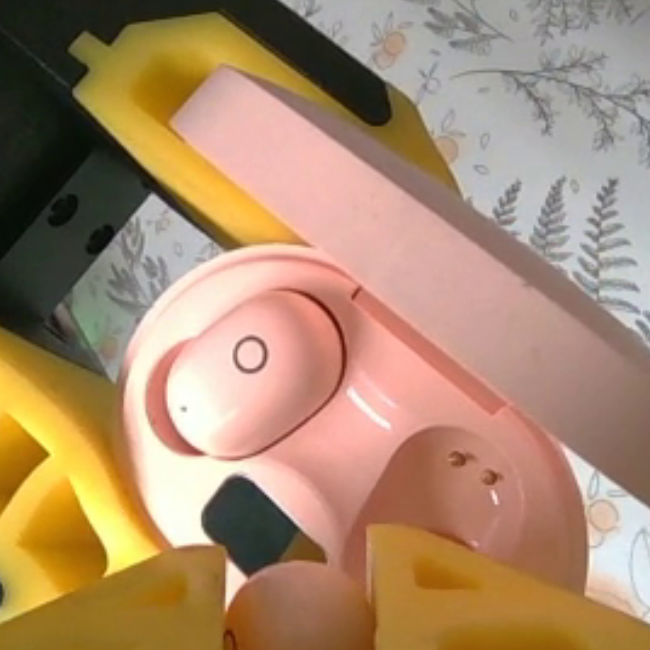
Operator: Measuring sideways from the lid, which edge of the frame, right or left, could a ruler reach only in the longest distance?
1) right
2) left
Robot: 2
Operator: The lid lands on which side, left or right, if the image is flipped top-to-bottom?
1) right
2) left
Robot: 1
